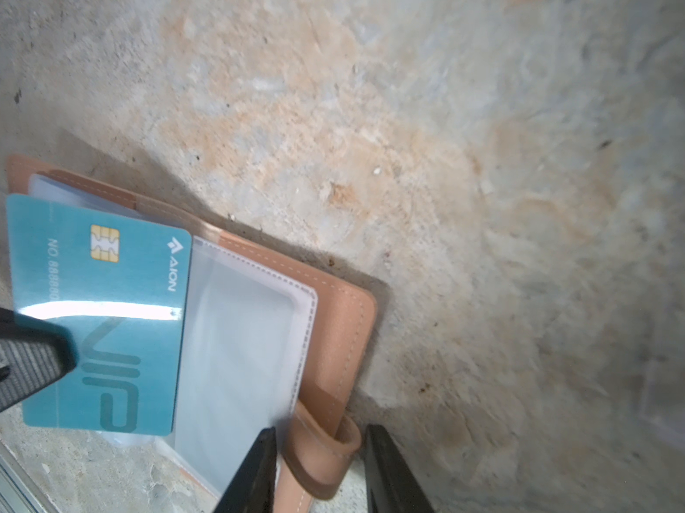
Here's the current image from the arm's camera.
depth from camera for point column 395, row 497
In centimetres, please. Point column 395, row 497 sits about 6.4 cm away.
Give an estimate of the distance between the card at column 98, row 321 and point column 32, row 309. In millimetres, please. Roughly 25 mm in a straight line.
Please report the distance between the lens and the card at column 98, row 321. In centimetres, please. Looks like 10.6 cm.
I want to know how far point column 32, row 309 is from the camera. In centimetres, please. I'd estimate 10.3 cm.
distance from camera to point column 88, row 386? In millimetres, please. Depth: 113 mm.
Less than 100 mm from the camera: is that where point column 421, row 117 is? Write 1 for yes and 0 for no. 1
